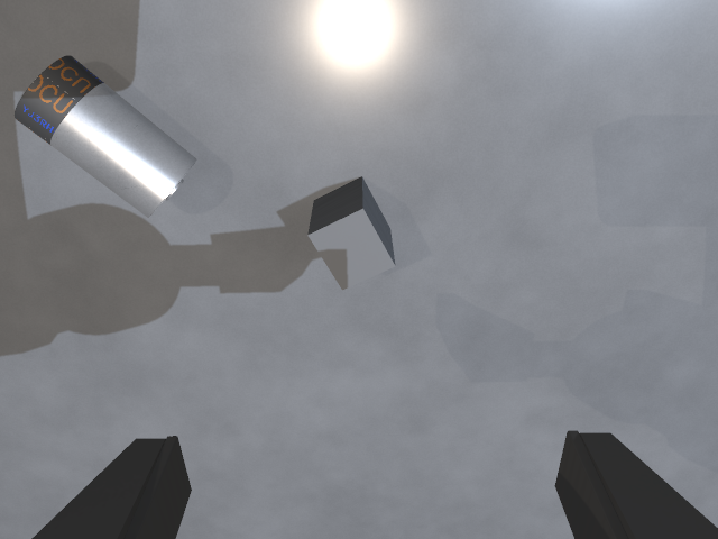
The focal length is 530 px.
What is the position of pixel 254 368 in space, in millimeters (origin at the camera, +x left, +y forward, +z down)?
(60, 304, 56)

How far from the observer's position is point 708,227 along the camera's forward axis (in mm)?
261

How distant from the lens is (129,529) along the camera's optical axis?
0.311 feet

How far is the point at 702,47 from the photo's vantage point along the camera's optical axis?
0.22 metres

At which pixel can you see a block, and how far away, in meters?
[351,234], 0.220 meters

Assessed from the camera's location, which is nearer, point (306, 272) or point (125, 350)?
point (306, 272)

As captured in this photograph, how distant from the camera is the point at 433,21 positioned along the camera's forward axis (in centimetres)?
21.5

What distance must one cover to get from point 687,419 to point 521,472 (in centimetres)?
10.5

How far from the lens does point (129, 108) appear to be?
8.47 inches

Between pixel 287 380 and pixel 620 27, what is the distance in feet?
0.78

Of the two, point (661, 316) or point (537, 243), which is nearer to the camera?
point (537, 243)

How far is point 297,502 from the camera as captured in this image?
14.23 inches

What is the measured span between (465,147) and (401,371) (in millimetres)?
132

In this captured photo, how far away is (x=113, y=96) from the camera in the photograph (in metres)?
0.21

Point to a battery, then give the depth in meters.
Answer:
(103, 135), 0.206 meters

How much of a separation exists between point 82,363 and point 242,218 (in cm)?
13.3

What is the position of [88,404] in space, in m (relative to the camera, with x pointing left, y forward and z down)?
(0.160, 0.316, 0.080)

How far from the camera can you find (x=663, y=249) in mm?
267
